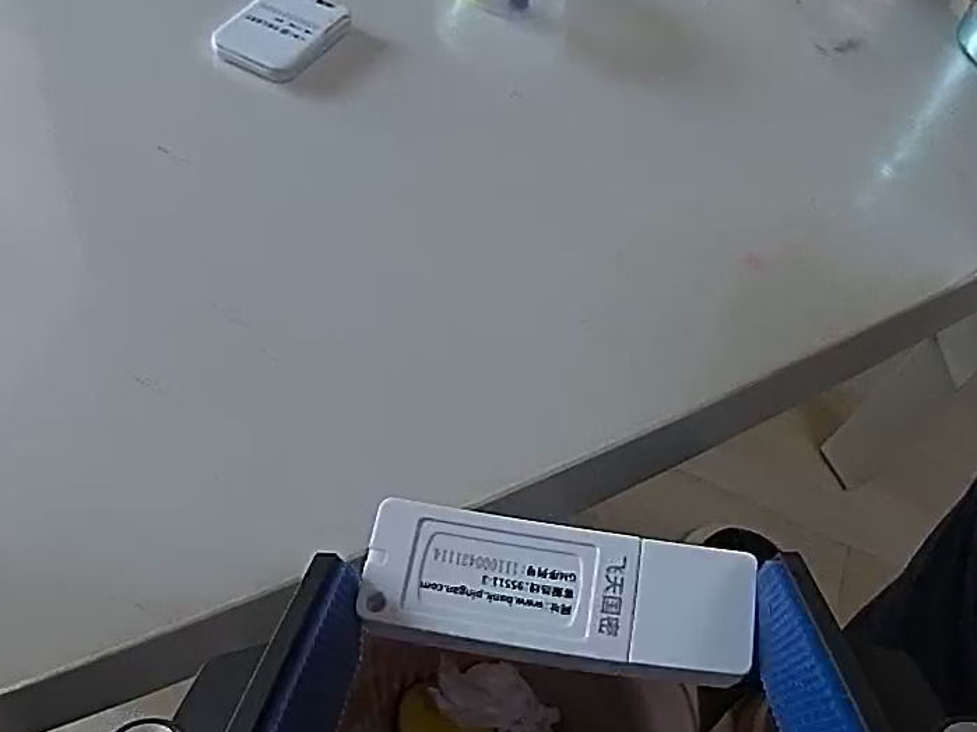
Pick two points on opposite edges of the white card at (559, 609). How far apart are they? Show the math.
Physical span ≈ 2.0 cm
Opposite edges: (551, 665), (573, 527)
Apparent span = √((573 − 551)² + (665 − 527)²) = 140 px
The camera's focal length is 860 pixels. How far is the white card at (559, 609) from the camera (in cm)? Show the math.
Depth = focal length × physical span / apparent span = 860 × 2.0 / 140 = 12.3 cm
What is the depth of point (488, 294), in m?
0.262
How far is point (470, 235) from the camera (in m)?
0.273
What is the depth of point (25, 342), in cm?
21.6
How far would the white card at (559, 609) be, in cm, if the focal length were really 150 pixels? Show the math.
Depth = focal length × physical span / apparent span = 150 × 2.0 / 140 = 2.1 cm
